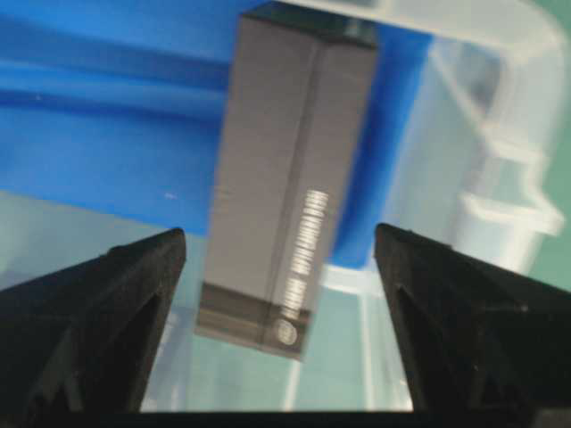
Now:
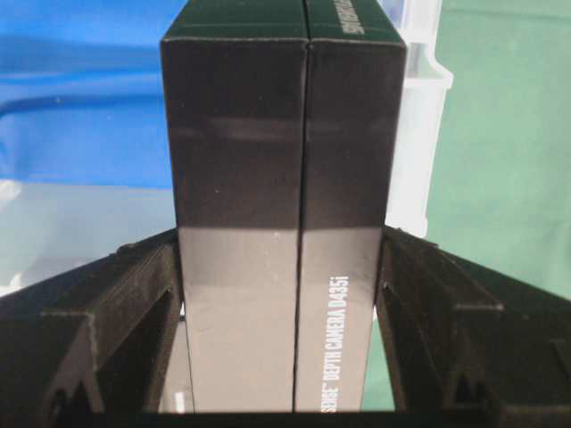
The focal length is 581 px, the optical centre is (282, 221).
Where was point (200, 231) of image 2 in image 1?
moved
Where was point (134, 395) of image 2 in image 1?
on the gripper
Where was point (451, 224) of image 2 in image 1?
hidden
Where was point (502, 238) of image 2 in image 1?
hidden
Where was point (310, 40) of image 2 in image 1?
moved
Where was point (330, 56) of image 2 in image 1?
moved
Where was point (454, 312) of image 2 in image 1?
on the gripper
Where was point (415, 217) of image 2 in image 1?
hidden
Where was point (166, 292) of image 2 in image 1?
on the gripper
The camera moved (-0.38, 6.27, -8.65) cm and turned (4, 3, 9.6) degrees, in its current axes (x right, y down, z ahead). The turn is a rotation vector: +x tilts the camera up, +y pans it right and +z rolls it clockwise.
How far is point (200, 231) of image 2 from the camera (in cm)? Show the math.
Match in image 1: it moved, so can't triangulate
Depth ≈ 14.0 cm
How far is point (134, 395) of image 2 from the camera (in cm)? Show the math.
Match in image 1: it moves with the camera, so can't triangulate
Depth ≈ 11.8 cm
